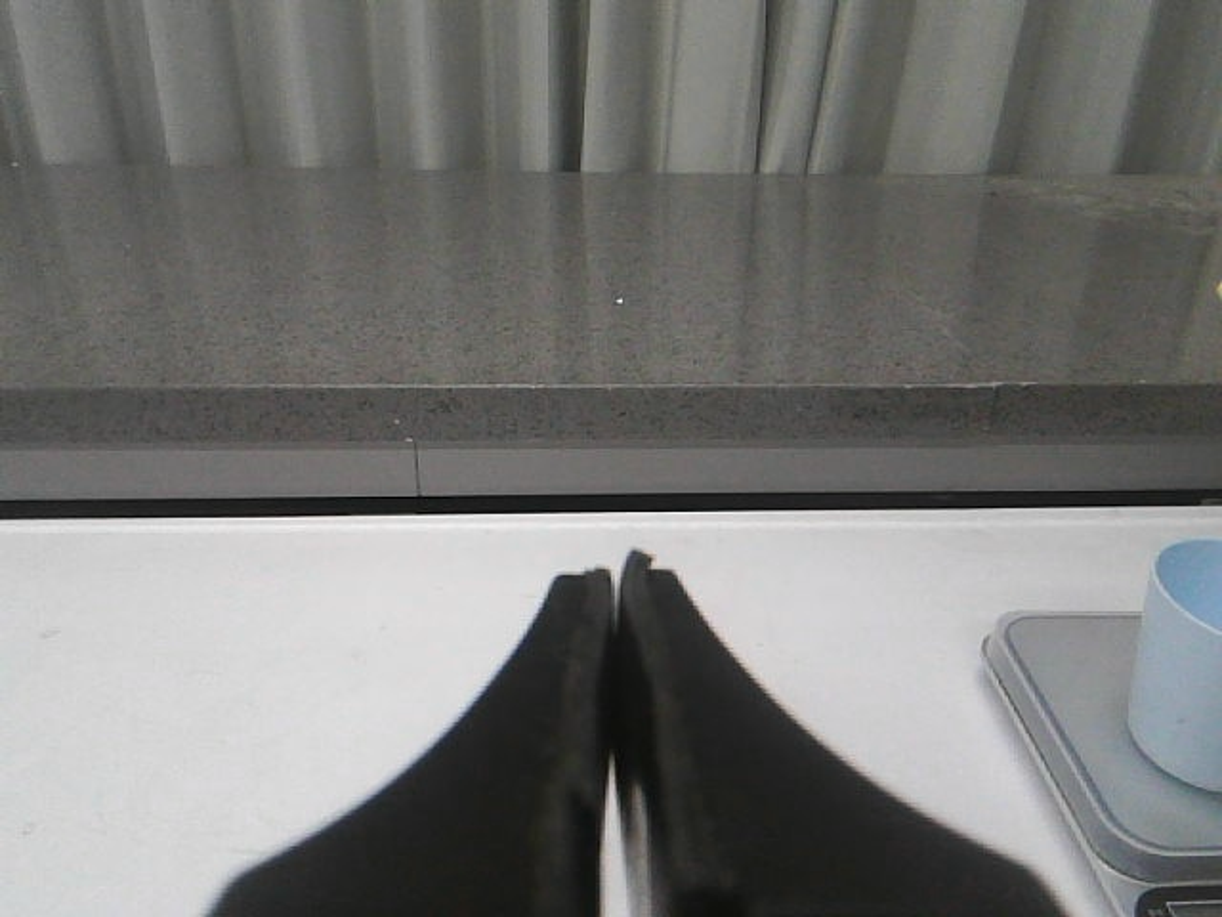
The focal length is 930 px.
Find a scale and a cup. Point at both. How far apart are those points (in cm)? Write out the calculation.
Scale: at (1148, 830), depth ≈ 36.6 cm
Cup: at (1177, 669), depth ≈ 37.1 cm
Offset across the image ≈ 6.3 cm
Depth offset = 37.1 − 36.6 = 0.5 cm
Straight-line distance = √(offset across the image² + depth offset²) = √(6.3² + 0.5²) = 6.3 cm
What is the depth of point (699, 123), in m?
1.132
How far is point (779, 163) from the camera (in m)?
1.154
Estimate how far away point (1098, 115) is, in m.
1.172
